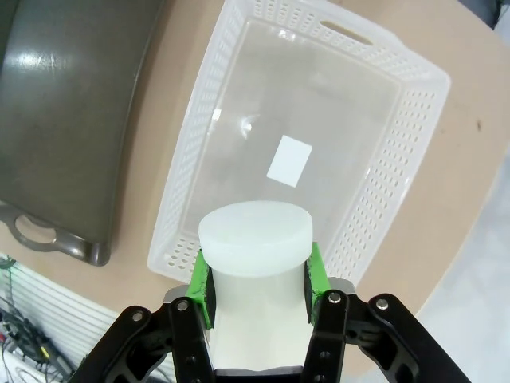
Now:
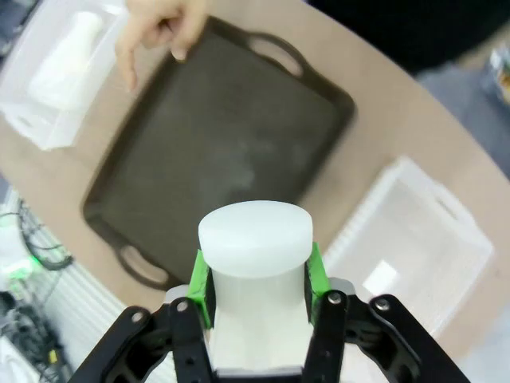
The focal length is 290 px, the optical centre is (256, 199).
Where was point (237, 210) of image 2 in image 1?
moved
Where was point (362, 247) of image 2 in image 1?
[247, 125]
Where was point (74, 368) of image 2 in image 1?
[70, 358]
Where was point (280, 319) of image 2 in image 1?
moved
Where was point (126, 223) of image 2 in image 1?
[11, 193]
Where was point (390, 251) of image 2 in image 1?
[292, 120]
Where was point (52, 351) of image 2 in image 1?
[42, 346]
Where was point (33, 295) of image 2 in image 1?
[8, 299]
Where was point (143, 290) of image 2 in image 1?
[50, 256]
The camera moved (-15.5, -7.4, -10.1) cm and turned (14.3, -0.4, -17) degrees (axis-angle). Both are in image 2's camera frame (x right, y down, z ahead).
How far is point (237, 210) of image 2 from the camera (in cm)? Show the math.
Match in image 1: it moved, so can't triangulate
Depth by eye ≈ 14.5 cm
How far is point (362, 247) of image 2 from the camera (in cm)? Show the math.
Match in image 1: (247, 125)
Lens distortion: too large to triangulate
Depth by eye ≈ 41.3 cm
